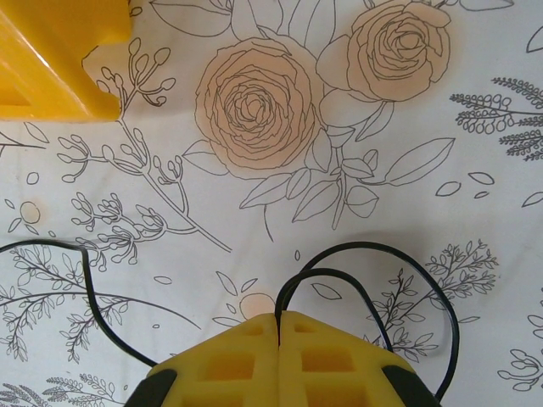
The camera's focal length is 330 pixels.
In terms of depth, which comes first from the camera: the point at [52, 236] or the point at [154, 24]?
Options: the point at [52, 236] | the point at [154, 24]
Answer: the point at [154, 24]
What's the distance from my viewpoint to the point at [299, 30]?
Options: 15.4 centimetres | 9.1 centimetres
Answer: 9.1 centimetres
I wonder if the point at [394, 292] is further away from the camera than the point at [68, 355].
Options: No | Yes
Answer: No
